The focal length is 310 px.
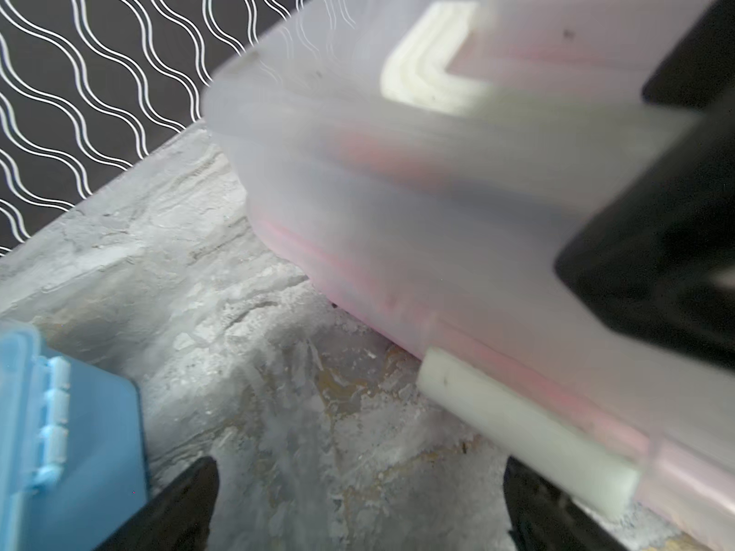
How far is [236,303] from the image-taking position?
210mm

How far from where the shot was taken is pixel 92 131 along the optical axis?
0.348 meters

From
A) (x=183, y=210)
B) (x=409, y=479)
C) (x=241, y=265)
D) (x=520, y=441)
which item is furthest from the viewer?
(x=183, y=210)

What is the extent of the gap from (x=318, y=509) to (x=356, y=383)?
54 mm

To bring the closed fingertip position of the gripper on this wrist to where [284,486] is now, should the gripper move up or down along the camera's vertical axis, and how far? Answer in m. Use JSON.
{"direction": "down", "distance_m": 0.050}

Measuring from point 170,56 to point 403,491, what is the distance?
46.9 centimetres

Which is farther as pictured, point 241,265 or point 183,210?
point 183,210

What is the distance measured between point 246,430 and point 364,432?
6.7 centimetres

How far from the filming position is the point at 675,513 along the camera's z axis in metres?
0.105

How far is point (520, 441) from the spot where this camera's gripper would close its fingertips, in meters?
0.048

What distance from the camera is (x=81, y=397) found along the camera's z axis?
15.4 cm

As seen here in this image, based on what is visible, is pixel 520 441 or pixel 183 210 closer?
pixel 520 441

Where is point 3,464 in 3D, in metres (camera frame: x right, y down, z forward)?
(-0.134, 0.065, 0.115)

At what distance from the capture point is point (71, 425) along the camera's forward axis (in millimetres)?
141

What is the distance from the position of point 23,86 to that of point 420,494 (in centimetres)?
49.0

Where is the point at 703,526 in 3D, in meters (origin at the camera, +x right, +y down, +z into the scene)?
(0.104, 0.073, 0.101)

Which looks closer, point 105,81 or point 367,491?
point 367,491

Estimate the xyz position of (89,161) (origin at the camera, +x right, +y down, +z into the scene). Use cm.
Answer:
(-33.2, -12.7, 35.9)

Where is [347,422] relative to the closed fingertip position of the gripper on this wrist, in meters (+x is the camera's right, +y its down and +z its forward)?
(-0.009, 0.023, 0.061)

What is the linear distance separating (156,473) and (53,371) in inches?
2.87

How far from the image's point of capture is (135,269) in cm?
25.5

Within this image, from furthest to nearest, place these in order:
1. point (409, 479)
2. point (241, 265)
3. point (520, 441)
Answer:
point (241, 265)
point (409, 479)
point (520, 441)

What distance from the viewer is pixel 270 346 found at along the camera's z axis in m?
0.189

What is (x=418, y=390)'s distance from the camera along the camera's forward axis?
15.6 cm

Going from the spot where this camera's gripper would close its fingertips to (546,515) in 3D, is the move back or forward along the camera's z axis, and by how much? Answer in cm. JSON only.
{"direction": "back", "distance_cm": 2.4}

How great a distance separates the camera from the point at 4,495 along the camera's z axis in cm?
11.0

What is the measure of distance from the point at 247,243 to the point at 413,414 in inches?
6.38
